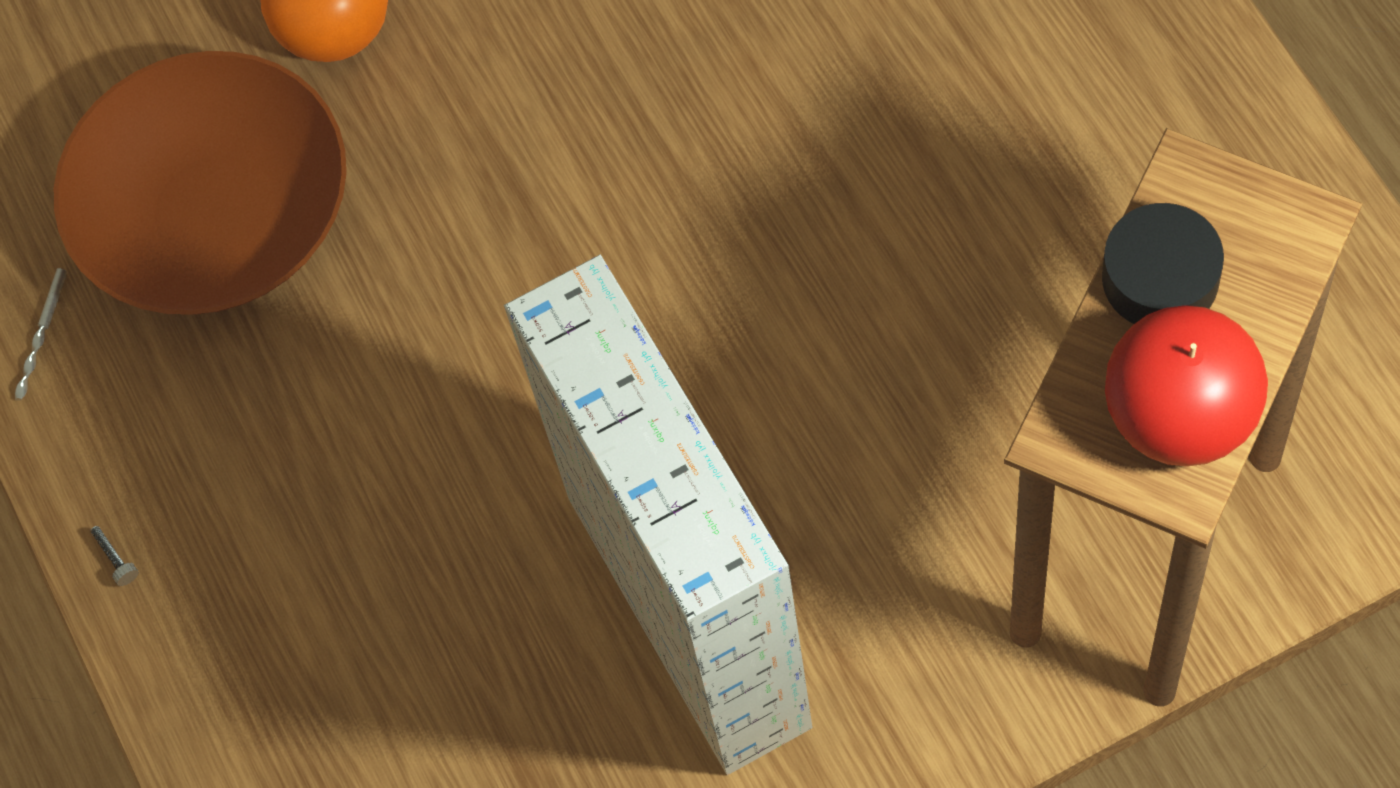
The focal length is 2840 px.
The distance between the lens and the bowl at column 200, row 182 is 1.76 metres.
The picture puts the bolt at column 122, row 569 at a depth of 1.65 metres.
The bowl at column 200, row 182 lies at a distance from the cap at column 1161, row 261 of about 0.68 metres.
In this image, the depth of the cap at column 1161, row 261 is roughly 1.34 metres.
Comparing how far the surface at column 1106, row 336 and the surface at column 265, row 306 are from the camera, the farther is the surface at column 265, row 306.
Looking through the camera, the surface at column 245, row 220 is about 1.74 metres away.
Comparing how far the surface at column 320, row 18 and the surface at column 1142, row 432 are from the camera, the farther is the surface at column 320, row 18.
